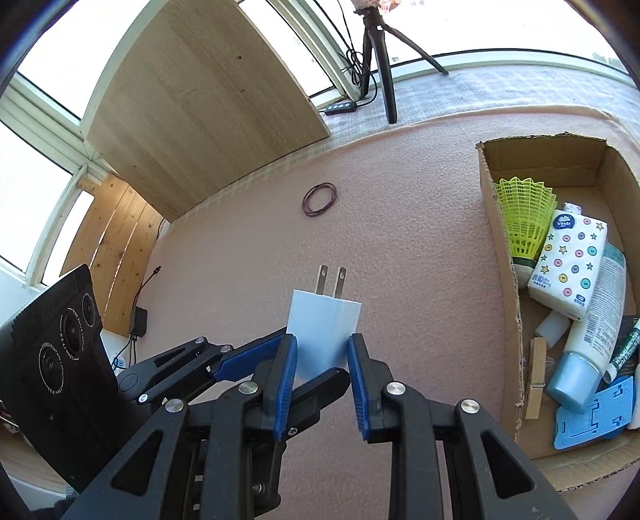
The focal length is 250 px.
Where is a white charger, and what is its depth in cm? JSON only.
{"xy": [321, 322], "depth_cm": 12.2}
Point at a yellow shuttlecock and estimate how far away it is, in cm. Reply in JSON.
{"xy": [527, 205], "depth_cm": 12.8}
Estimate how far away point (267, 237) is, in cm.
34.8
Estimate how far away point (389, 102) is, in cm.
29.1
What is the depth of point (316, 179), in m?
0.341
